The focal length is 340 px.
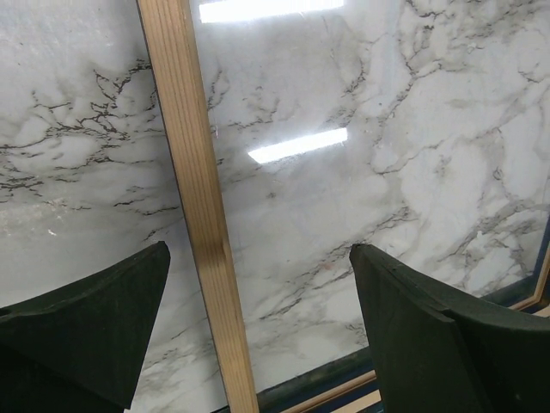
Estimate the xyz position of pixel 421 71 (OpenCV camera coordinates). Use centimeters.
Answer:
(8.5, -8.2, 19.7)

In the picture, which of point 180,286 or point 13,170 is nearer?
point 13,170

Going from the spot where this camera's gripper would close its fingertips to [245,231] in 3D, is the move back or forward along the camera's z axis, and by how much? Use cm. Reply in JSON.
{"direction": "forward", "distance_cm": 4.2}

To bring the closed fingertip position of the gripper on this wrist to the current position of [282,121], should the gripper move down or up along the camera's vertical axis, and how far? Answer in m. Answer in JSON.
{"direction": "up", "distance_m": 0.065}

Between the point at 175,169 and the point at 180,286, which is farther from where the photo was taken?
the point at 180,286

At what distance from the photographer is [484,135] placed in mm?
236

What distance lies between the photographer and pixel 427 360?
0.265 ft

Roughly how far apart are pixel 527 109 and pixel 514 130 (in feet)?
0.054

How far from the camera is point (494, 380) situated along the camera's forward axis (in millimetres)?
59

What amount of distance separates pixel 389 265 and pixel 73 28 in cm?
14.8

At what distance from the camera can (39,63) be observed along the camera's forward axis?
129 mm

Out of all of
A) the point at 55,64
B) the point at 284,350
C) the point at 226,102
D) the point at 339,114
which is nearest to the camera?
the point at 55,64

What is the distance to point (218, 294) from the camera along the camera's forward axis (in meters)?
0.179

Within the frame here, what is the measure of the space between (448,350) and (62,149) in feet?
0.516

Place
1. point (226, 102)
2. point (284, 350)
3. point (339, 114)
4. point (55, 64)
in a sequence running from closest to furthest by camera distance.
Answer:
point (55, 64), point (226, 102), point (339, 114), point (284, 350)

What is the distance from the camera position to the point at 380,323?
0.115 meters

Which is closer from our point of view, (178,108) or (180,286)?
(178,108)

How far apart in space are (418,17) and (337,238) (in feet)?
0.444

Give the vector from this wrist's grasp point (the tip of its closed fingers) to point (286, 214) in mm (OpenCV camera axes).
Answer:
(12, -16, 48)

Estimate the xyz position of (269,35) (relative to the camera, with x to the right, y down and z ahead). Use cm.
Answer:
(-0.4, -8.2, 15.8)

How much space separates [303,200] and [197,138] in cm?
7.8

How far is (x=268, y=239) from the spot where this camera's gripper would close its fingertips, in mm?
50

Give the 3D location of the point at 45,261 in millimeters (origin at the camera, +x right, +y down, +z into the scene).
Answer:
(-109, 24, 156)

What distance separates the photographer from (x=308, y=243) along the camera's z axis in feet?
0.692

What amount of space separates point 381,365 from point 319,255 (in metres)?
0.107

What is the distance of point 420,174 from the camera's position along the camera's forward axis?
0.742ft

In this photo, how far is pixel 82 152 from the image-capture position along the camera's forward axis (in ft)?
0.479
